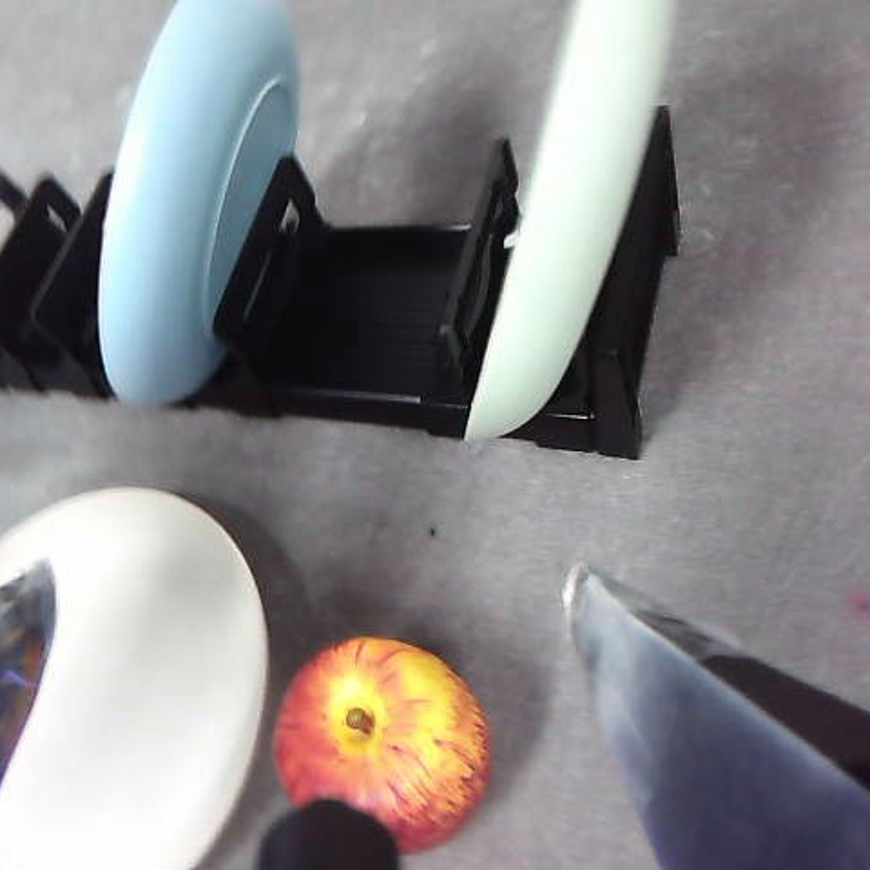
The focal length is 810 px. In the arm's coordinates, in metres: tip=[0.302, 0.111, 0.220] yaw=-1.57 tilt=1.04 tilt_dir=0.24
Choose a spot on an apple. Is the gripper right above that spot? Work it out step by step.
Apple: at (383, 740)
Where the gripper would land: (530, 830)
Gap right in the picture ≈ -0.034 m
Gap up in the picture ≈ 0.017 m
Picture right, in the arm's axes = (cos(yaw), sin(yaw)) = (cos(-1.57), sin(-1.57)) = (0.001, -1.000)
Picture up, in the arm's axes = (-sin(yaw), cos(yaw)) = (1.000, 0.001)
Move = gap right × picture right + gap up × picture up = -0.034 × (0.001, -1.000) + 0.017 × (1.000, 0.001) = (0.017, 0.034) m
New position = tip + move = (0.302, 0.111) + (0.017, 0.034) = (0.319, 0.145) m
Distance to move = √(0.017² + 0.034²) = 0.038 m
Lined up (within 0.02 m)? 0.038 ≥ 0.02, so no
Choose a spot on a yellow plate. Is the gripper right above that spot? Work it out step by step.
Yellow plate: at (147, 655)
Where the gripper would land: (530, 830)
Gap right in the picture ≈ -0.164 m
Gap up in the picture ≈ 0.082 m
Picture right, in the arm's axes = (cos(yaw), sin(yaw)) = (cos(-1.57), sin(-1.57)) = (0.001, -1.000)
Picture up, in the arm's axes = (-sin(yaw), cos(yaw)) = (1.000, 0.001)
Move = gap right × picture right + gap up × picture up = -0.164 × (0.001, -1.000) + 0.082 × (1.000, 0.001) = (0.082, 0.164) m
New position = tip + move = (0.302, 0.111) + (0.082, 0.164) = (0.384, 0.275) m
Distance to move = √(0.082² + 0.164²) = 0.183 m
Lined up (within 0.02 m)? 0.183 ≥ 0.02, so no
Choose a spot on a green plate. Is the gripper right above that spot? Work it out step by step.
Green plate: at (571, 218)
Where the gripper would land: (530, 830)
Gap right in the picture ≈ 0.056 m
Gap up in the picture ≈ 0.119 m
Picture right, in the arm's axes = (cos(yaw), sin(yaw)) = (cos(-1.57), sin(-1.57)) = (0.001, -1.000)
Picture up, in the arm's axes = (-sin(yaw), cos(yaw)) = (1.000, 0.001)
Move = gap right × picture right + gap up × picture up = 0.056 × (0.001, -1.000) + 0.119 × (1.000, 0.001) = (0.119, -0.056) m
New position = tip + move = (0.302, 0.111) + (0.119, -0.056) = (0.421, 0.055) m
Distance to move = √(0.119² + (-0.056)²) = 0.132 m
Lined up (within 0.02 m)? 0.132 ≥ 0.02, so no
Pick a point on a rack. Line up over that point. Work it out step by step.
Rack: at (374, 334)
Where the gripper would land: (530, 830)
Gap right in the picture ≈ -0.041 m
Gap up in the picture ≈ 0.232 m
Picture right, in the arm's axes = (cos(yaw), sin(yaw)) = (cos(-1.57), sin(-1.57)) = (0.001, -1.000)
Picture up, in the arm's axes = (-sin(yaw), cos(yaw)) = (1.000, 0.001)
Move = gap right × picture right + gap up × picture up = -0.041 × (0.001, -1.000) + 0.232 × (1.000, 0.001) = (0.232, 0.041) m
New position = tip + move = (0.302, 0.111) + (0.232, 0.041) = (0.534, 0.152) m
Distance to move = √(0.232² + 0.041²) = 0.236 m
Lined up before the move (within 0.02 m)? 0.236 ≥ 0.02, so no
